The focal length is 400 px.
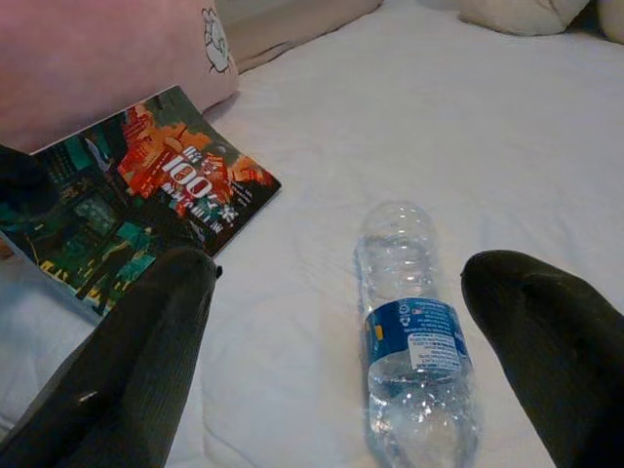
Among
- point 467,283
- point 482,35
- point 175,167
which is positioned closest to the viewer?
point 467,283

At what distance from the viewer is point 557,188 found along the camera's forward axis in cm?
42.9

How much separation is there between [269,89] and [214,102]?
12.0 cm

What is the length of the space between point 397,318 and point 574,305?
0.557 ft

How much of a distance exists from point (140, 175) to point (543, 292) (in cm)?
33.8

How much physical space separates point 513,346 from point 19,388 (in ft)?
1.002

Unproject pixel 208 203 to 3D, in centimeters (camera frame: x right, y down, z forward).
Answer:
(-9.4, -2.6, 36.0)

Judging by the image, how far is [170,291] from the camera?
0.246ft

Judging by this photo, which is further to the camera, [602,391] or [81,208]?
[81,208]

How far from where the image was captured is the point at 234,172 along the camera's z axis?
392 millimetres

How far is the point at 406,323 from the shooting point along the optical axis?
22.9 centimetres

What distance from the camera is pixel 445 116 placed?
55.5 centimetres

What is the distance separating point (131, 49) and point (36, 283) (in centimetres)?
21.4

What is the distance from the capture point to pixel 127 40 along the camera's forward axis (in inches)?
13.65

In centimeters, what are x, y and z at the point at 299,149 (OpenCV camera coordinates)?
(-1.3, -9.6, 46.4)

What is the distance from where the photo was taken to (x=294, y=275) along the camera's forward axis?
312 mm

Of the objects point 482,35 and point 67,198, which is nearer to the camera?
point 67,198

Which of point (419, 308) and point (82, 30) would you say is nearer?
point (419, 308)

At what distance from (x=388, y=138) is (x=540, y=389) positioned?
45.0cm

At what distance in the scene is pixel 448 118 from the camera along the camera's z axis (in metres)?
0.550

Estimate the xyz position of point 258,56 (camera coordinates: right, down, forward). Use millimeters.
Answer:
(-93, -312, 699)

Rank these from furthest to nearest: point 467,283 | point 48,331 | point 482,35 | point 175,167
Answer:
1. point 482,35
2. point 175,167
3. point 48,331
4. point 467,283

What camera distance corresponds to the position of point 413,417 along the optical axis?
0.706ft
